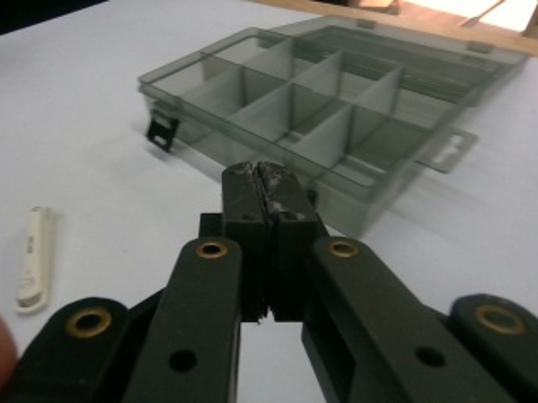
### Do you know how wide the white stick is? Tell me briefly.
Approximately 1.4 cm.

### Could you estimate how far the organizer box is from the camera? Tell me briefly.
Roughly 22.0 cm from the viewpoint.

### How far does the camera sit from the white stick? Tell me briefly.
Estimated at 19.9 cm.

